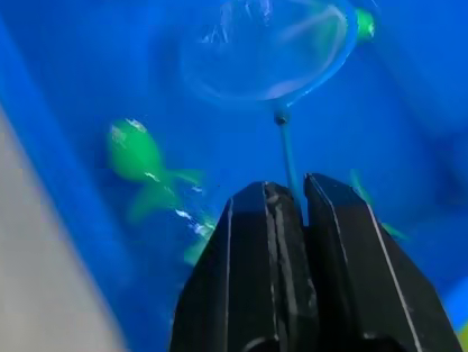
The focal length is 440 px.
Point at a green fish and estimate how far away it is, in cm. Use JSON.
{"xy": [135, 155], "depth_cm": 15.3}
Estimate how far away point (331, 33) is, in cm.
17.5
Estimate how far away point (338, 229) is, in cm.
6.7
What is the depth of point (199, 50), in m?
0.183
